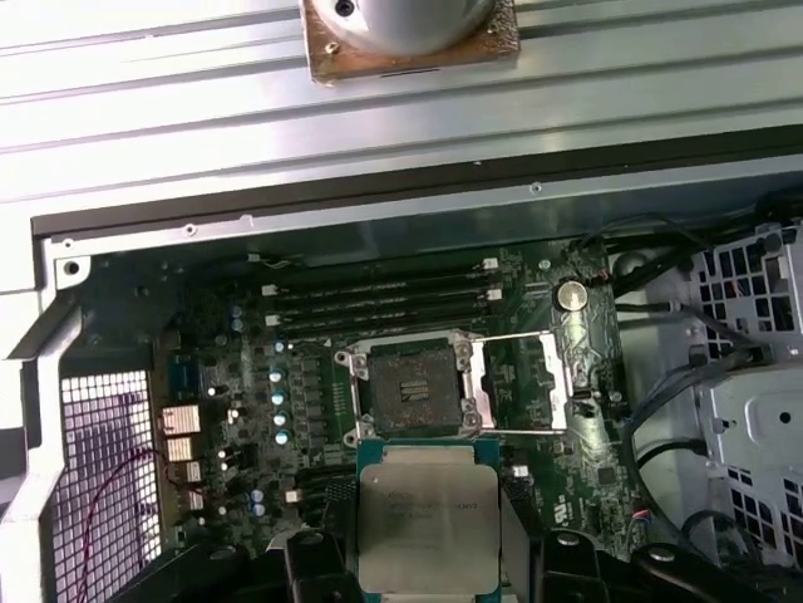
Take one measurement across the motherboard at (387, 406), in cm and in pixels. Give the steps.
Real size ≈ 30.3 cm
Edges: (161, 416), (625, 397)
Apparent size = √((625 - 161)² + (416 - 397)²) = 464 px
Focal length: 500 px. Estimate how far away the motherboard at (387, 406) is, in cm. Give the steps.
Distance = focal length × real size / apparent size = 500 × 30.3 / 464 = 32.7 cm
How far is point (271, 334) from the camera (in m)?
0.340
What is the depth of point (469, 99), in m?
0.371
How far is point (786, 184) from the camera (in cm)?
27.0
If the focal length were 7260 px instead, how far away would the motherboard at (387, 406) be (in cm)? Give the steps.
Distance = focal length × real size / apparent size = 7260 × 30.3 / 464 = 474.1 cm
